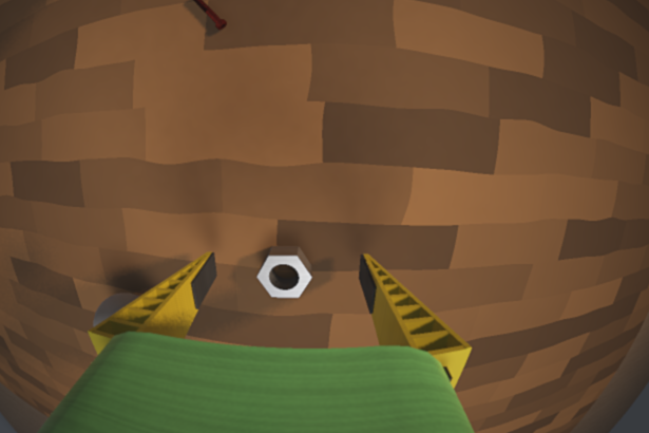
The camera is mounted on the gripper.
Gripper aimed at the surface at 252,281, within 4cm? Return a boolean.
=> True
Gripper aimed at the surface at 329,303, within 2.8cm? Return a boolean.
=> False
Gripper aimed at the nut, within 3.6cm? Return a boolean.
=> True
